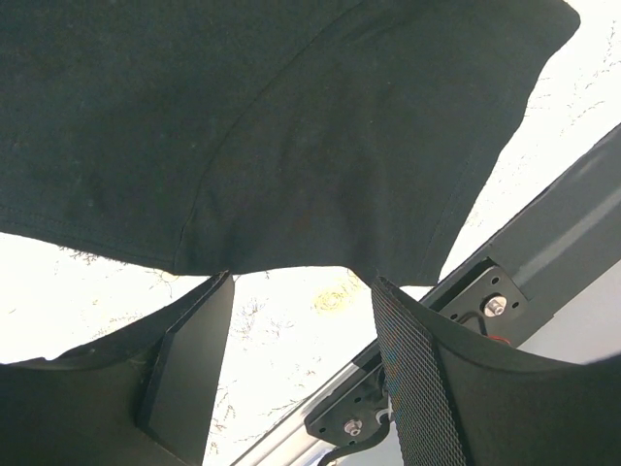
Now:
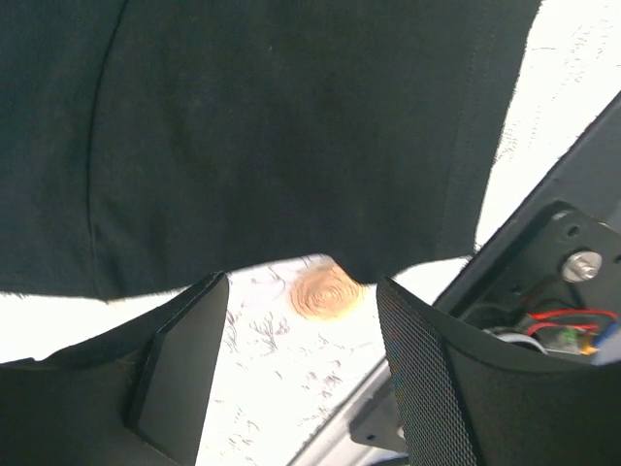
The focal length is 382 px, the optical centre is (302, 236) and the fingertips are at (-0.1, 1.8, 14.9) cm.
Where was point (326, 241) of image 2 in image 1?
[349, 257]
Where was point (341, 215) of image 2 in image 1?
[366, 240]
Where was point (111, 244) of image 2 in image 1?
[199, 226]
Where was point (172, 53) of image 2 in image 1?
[303, 104]
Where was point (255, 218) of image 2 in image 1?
[310, 231]
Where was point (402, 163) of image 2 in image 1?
[413, 212]
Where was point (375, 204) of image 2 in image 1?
[389, 236]
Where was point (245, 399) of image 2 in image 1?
[235, 384]
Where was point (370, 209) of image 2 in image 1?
[385, 239]
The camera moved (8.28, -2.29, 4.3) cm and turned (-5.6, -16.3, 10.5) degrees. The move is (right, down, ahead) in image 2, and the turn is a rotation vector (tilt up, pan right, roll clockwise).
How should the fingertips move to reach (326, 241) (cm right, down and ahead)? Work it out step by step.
In image 1: (349, 257)
Lens distortion: small
Without the rotation = (349, 257) rotated by (5.6, 16.3, -10.5) degrees = (466, 200)
Parallax in x = 466 − 326 = 140 px
Pixels from centre = 466 − 302 = 164 px
Depth = (focal length × move right − pixels from centre × move ahead) ÷ parallax = (382 × 8.28 − 164 × 4.3) ÷ 140 = (3162.96 − 705.2) ÷ 140 = 2457.76 ÷ 140 = 17.6 cm
Right of the camera = (x − centre x) × depth ÷ focal length = (326 − 302) × 17.6 ÷ 382 = 1.1 cm
Down from the camera = (y − centre y) × depth ÷ focal length = (241 − 236) × 17.6 ÷ 382 = 0.2 cm
Offset = (right, down, depth) − fingertips = (1.1, 0.2, 17.6) − (-0.1, 1.8, 14.9) = (1.2, -1.6, 2.7) cm
Would closing now pinch that exact spot? no
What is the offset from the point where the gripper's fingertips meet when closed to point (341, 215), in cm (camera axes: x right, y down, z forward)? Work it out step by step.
In image 1: (366, 240)
Lens distortion: small
Without the rotation = (366, 240) rotated by (5.6, 16.3, -10.5) degrees = (483, 177)
Parallax in x = 483 − 341 = 142 px
Pixels from centre = 483 − 302 = 181 px
Depth = (focal length × move right − pixels from centre × move ahead) ÷ parallax = (382 × 8.28 − 181 × 4.3) ÷ 142 = (3162.96 − 778.3) ÷ 142 = 2384.66 ÷ 142 = 16.8 cm
Right of the camera = (x − centre x) × depth ÷ focal length = (341 − 302) × 16.8 ÷ 382 = 1.7 cm
Down from the camera = (y − centre y) × depth ÷ focal length = (215 − 236) × 16.8 ÷ 382 = -0.9 cm
Offset = (right, down, depth) − fingertips = (1.7, -0.9, 16.8) − (-0.1, 1.8, 14.9) = (1.8, -2.7, 1.9) cm
Would closing now pinch that exact spot? no
